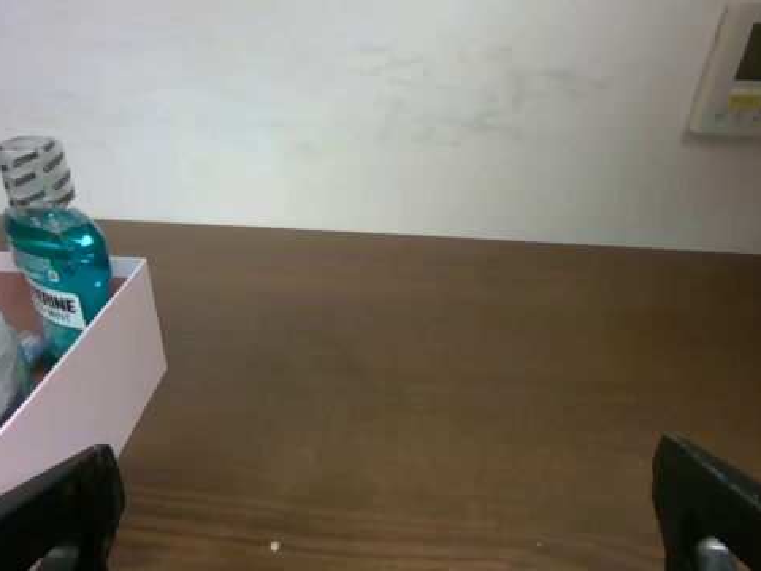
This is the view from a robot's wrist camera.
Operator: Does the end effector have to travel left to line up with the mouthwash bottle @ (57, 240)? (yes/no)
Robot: Yes
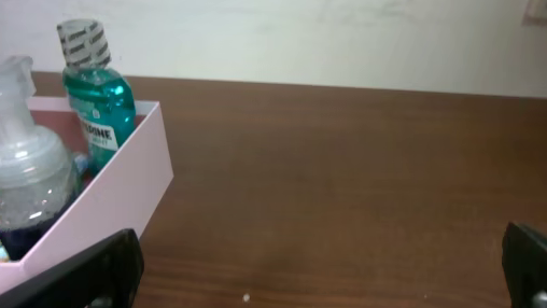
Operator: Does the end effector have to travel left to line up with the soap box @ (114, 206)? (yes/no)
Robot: Yes
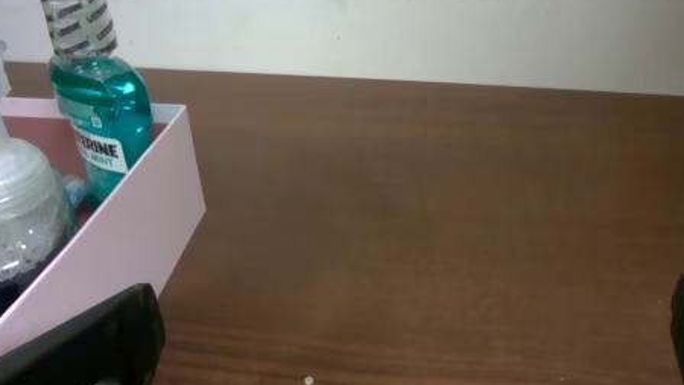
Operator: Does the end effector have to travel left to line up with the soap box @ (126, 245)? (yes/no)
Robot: Yes
